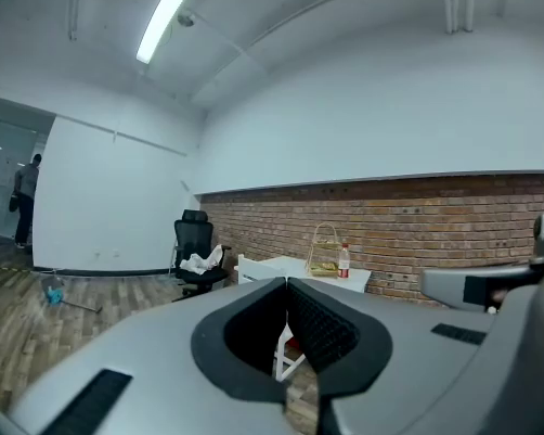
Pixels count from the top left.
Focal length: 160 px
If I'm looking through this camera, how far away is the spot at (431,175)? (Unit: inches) About 28.7 in from the camera.
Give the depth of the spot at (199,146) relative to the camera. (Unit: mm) Roughly 2738 mm from the viewpoint.
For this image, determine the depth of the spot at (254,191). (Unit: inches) About 74.4 in from the camera.
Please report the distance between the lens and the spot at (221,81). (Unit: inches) Roughly 77.7 in from the viewpoint.
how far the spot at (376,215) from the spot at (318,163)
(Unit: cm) They're about 60.4 cm apart.
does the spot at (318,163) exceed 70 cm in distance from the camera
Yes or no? yes
